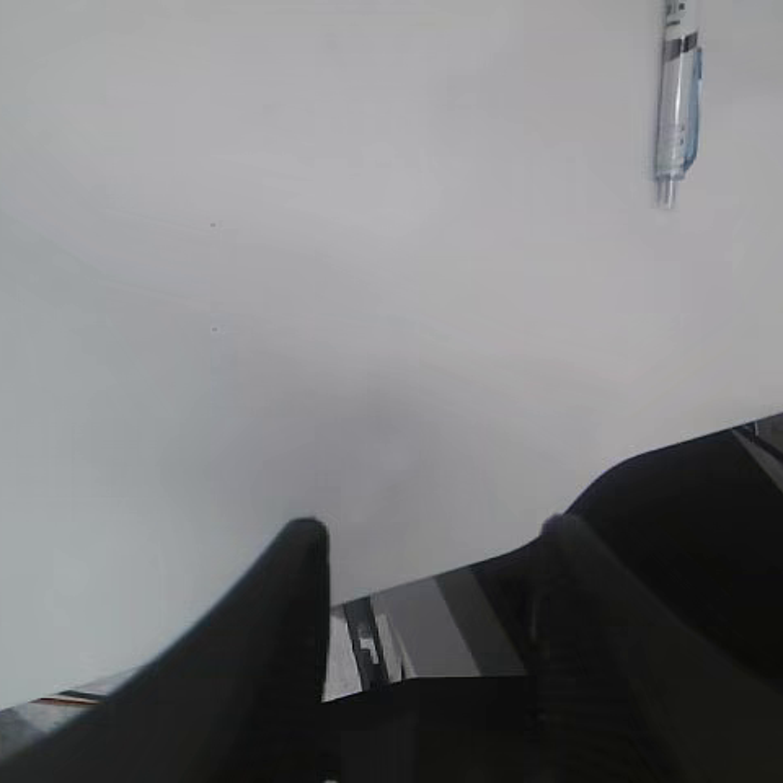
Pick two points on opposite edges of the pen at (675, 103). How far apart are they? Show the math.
Real span ≈ 1.5 cm
Endpoints: (658, 102), (699, 105)
Span in the image = sqrt((699 - 658)^2 + (105 - 102)^2) = 41 px
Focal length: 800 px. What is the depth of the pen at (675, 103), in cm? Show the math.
Distance from the camera = focal length * real span / span in the image = 800 * 1.5 / 41 = 29.3 cm
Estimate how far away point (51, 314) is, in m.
0.28
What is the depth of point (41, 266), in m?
0.28
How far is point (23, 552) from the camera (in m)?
0.29
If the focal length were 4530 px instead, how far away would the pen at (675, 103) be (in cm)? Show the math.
Distance from the camera = focal length * real span / span in the image = 4530 * 1.5 / 41 = 165.7 cm
